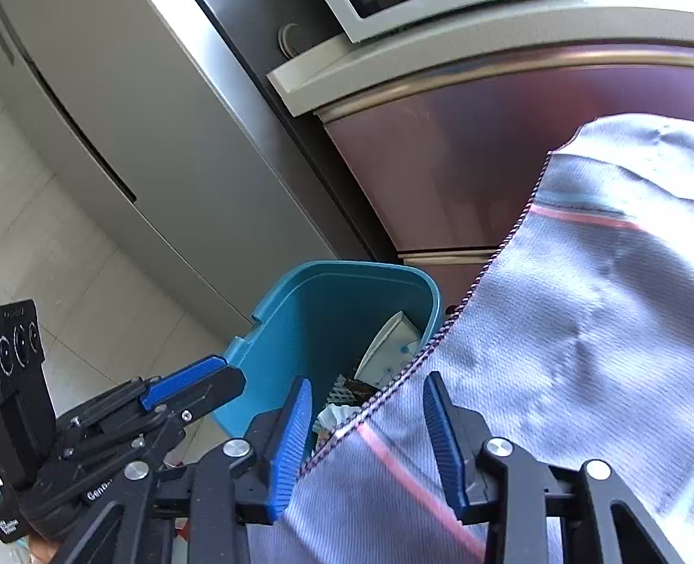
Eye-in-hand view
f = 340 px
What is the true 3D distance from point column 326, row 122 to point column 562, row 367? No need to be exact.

That's roughly 489 mm.

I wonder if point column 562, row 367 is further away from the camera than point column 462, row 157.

No.

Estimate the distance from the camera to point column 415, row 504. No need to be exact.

Maybe 102 mm.

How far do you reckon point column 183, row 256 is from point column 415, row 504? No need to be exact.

It's about 923 mm.

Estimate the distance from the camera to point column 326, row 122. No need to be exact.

493 mm, roughly.

